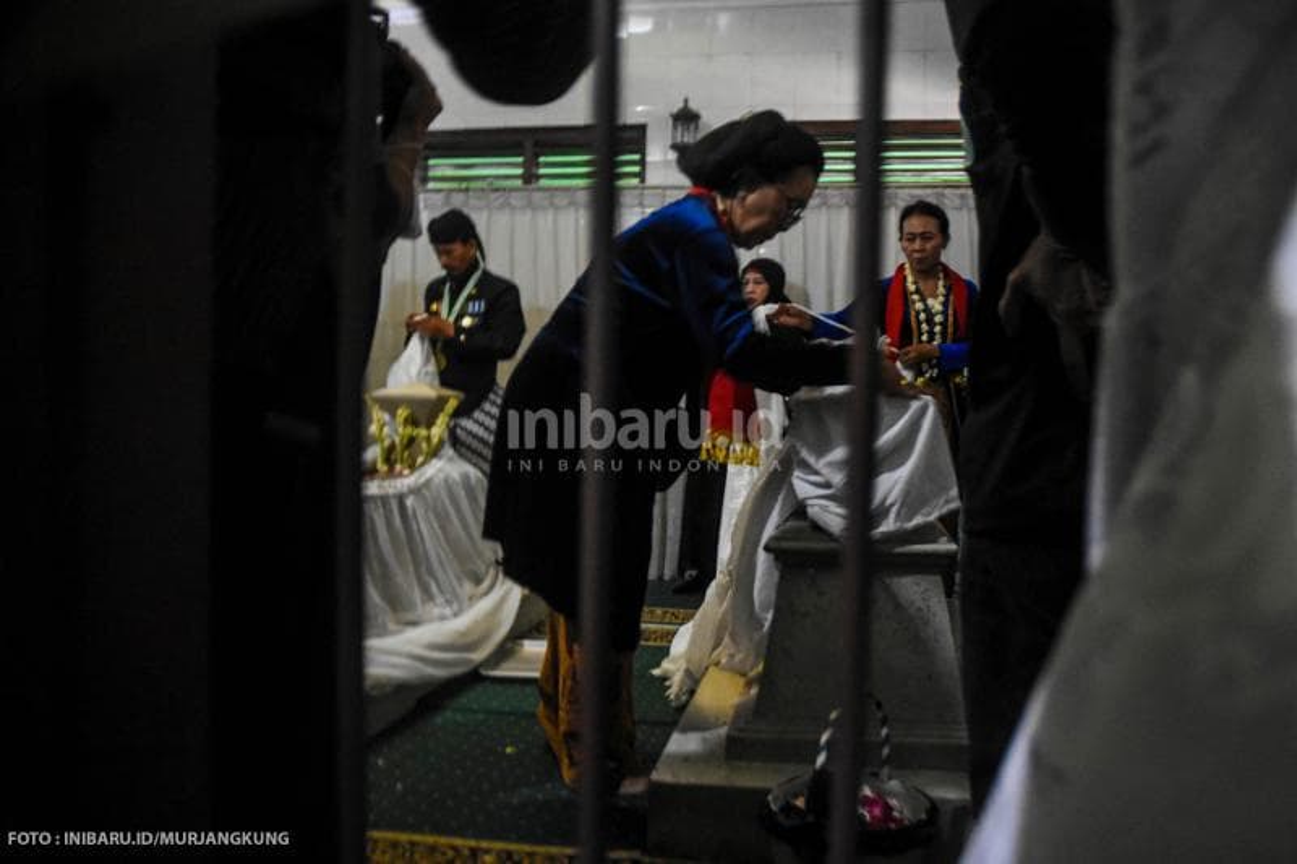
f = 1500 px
[request] Where along the depth axis is the white cloth covering at x=826, y=504, counting from the camera in m? No need to be exact. Just the number.
[reply] 4.4
